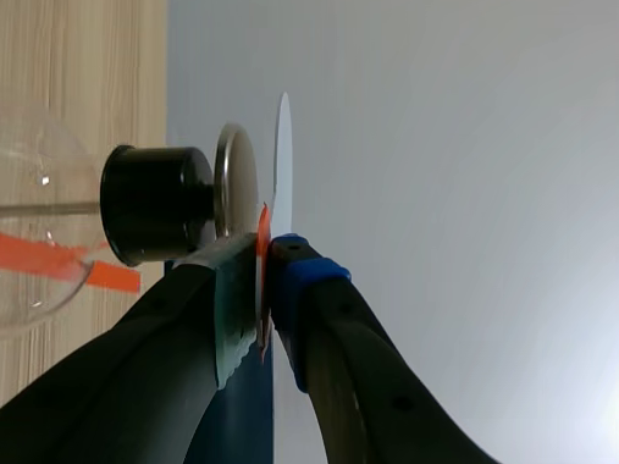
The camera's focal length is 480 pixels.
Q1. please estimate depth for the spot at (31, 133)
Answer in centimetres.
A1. 30.0

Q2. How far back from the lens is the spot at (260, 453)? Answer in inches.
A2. 26.6

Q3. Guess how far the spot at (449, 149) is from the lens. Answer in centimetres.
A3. 66.5

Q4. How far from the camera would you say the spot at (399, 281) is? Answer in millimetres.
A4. 709

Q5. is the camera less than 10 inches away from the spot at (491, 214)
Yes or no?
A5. no

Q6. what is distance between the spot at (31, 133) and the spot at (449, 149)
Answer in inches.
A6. 20.6

